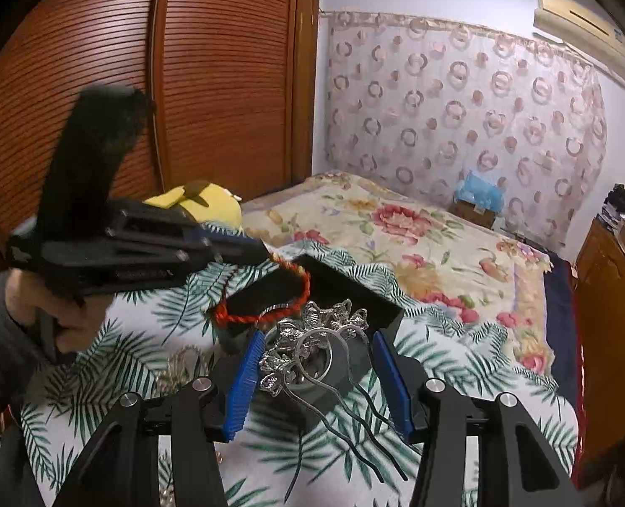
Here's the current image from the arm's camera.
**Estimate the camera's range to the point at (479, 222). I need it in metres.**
I'd estimate 1.477 m.

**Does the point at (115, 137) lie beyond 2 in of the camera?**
yes

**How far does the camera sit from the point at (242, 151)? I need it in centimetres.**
Roughly 107.9 cm from the viewpoint.

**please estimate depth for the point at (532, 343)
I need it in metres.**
Approximately 0.519 m.

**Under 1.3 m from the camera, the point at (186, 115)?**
yes

